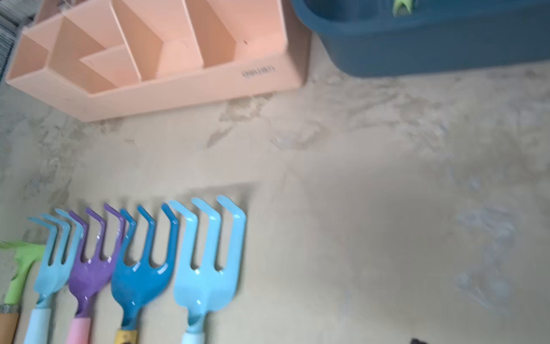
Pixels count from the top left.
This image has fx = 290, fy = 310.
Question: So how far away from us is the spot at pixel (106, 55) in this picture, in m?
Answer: 0.322 m.

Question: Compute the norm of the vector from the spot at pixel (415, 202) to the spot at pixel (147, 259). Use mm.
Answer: My estimate is 248 mm.

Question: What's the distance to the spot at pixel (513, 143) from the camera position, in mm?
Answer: Roughly 189 mm.

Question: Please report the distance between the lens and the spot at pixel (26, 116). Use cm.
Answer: Estimated at 51.9 cm.

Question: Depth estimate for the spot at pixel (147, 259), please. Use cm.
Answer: About 28.0 cm from the camera.

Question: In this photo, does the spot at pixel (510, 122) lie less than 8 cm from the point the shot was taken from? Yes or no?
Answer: No

